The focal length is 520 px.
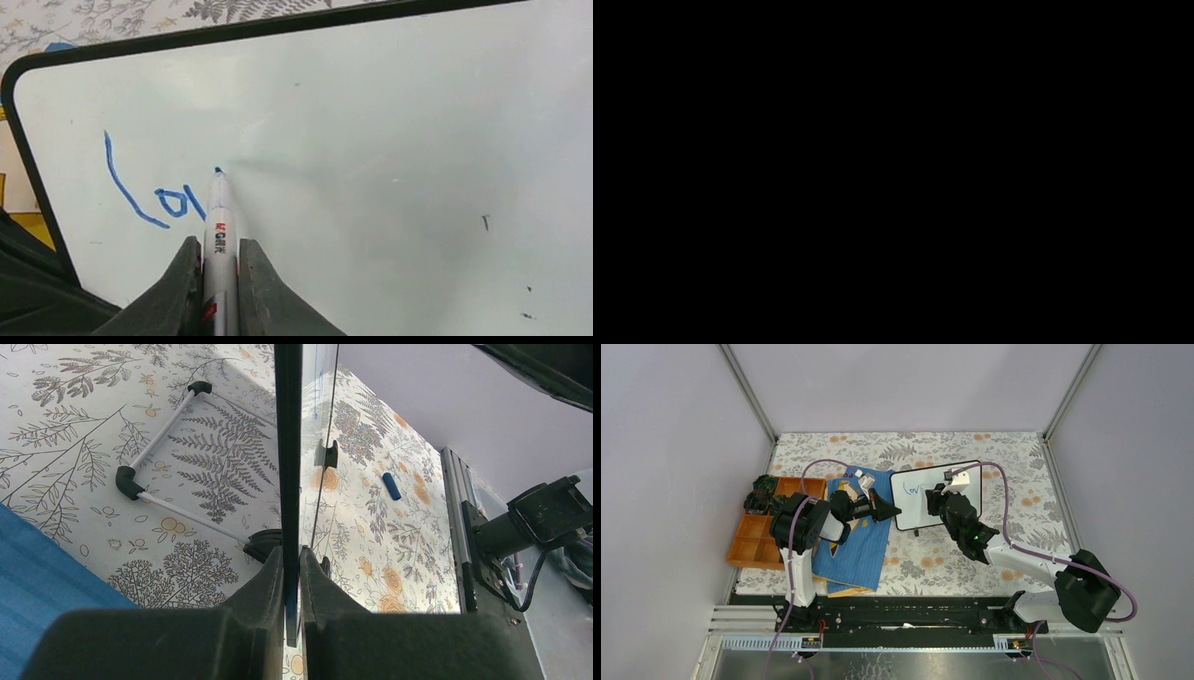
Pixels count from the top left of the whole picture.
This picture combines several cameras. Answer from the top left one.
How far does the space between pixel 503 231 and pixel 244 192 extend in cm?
10.0

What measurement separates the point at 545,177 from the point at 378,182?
57mm

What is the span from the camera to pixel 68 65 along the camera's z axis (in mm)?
200

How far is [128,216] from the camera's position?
0.745 ft

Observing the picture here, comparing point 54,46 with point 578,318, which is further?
point 54,46

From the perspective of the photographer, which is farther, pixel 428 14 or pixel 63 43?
pixel 63 43

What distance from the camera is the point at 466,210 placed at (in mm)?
205

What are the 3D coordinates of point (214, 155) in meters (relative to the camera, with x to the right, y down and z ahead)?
(-0.034, -0.005, 0.209)

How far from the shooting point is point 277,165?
20.7 centimetres

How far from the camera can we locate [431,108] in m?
0.19

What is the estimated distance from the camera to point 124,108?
205 mm

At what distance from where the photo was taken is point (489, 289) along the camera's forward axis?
0.22 meters

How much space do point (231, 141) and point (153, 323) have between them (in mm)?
128

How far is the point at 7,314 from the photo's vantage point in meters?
0.23

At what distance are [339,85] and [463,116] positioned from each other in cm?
4.4

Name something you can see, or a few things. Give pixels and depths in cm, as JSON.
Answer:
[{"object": "silver marker", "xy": [218, 236], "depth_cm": 14.1}, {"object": "whiteboard", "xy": [432, 134], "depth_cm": 19.4}]

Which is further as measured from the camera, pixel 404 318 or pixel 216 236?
pixel 404 318

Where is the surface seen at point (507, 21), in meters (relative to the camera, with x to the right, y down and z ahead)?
(0.066, -0.046, 0.176)
